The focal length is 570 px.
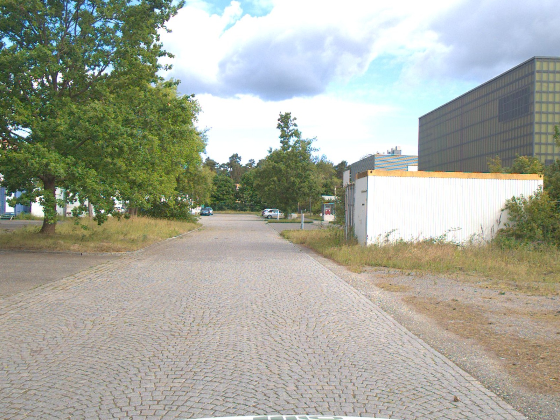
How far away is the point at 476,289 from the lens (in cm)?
1131

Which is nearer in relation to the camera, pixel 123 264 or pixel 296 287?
pixel 296 287

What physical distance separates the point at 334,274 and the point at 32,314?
7.44 m

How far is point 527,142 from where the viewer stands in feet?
115

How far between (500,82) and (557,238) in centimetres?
2290

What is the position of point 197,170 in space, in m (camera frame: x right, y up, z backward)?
(-6.80, 3.09, -46.40)

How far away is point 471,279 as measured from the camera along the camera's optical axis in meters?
12.6

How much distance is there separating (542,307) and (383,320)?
126 inches

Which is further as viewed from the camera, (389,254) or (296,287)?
(389,254)

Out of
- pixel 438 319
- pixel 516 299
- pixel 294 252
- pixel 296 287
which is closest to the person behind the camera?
pixel 438 319

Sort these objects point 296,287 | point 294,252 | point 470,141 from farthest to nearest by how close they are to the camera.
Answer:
point 470,141
point 294,252
point 296,287

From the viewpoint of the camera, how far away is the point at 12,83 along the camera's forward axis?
57.1 feet

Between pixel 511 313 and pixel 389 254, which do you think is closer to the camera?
pixel 511 313

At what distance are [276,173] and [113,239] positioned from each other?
172 ft

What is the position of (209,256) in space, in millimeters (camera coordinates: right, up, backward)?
(-2358, -1476, -18806)

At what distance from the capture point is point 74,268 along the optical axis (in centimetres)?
1422

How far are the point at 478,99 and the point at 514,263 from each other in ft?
93.8

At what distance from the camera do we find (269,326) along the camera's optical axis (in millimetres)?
7541

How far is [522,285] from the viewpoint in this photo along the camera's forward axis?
12.3 metres

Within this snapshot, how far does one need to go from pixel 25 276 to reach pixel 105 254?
620 centimetres

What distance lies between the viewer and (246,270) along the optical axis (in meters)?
14.4

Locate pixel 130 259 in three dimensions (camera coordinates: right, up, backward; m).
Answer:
(-4.79, -1.50, -17.98)

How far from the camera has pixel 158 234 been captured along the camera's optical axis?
27.0m
